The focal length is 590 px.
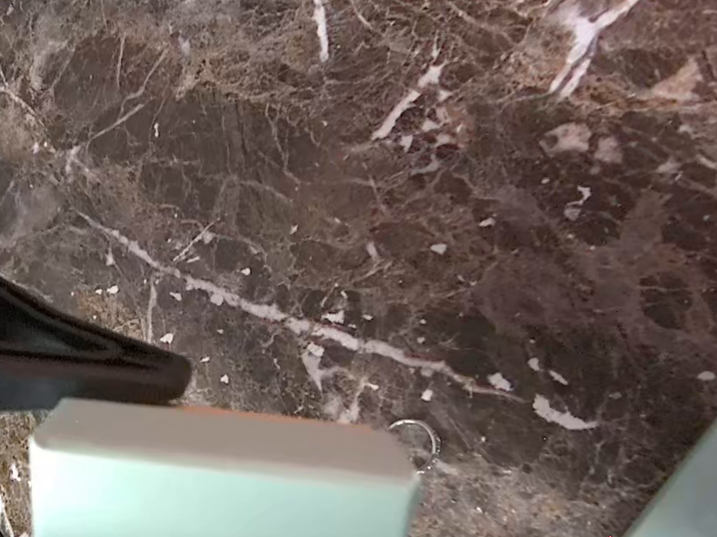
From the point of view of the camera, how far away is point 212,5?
0.371m

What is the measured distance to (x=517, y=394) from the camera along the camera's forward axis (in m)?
0.250

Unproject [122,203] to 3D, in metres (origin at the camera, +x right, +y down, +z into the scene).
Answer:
(-0.148, -0.040, 0.353)

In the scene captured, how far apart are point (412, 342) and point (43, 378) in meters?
0.198

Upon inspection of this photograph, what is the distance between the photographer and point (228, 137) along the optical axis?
1.109ft

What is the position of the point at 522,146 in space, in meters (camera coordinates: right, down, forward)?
(0.061, -0.044, 0.281)

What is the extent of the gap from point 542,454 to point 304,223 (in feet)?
0.472

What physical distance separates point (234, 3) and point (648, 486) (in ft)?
1.011

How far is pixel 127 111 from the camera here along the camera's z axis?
1.230ft

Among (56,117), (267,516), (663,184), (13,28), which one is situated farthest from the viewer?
(13,28)

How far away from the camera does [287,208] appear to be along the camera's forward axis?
1.018 feet

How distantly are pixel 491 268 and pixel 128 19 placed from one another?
29.1 cm

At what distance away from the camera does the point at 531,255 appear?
0.266 meters

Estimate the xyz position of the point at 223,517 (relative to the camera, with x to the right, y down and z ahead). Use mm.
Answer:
(-17, 30, 72)

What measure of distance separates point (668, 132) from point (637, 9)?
0.166ft

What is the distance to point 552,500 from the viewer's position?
235 mm

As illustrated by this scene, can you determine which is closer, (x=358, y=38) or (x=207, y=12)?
(x=358, y=38)

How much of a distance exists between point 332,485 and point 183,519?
2.0 centimetres

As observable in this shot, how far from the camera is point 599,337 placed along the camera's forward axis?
0.816 ft

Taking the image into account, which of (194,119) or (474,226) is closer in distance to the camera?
(474,226)

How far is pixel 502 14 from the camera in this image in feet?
0.995

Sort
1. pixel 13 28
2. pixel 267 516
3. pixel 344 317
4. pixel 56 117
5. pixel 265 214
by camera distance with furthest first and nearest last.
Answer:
pixel 13 28 → pixel 56 117 → pixel 265 214 → pixel 344 317 → pixel 267 516

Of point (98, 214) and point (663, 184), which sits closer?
point (663, 184)
